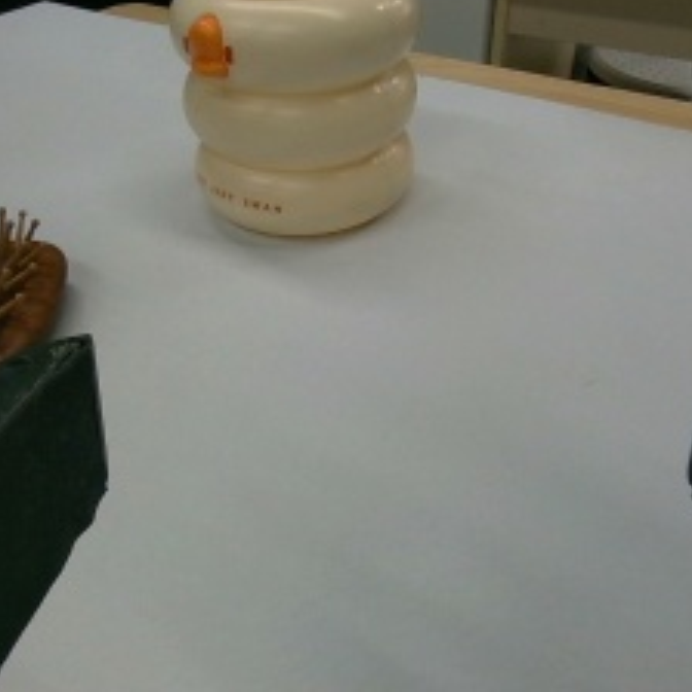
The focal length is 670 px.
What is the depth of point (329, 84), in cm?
25.7
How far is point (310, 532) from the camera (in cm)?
18.7
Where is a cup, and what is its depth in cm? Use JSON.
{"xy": [291, 20], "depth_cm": 24.3}
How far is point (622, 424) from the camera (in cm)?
21.3
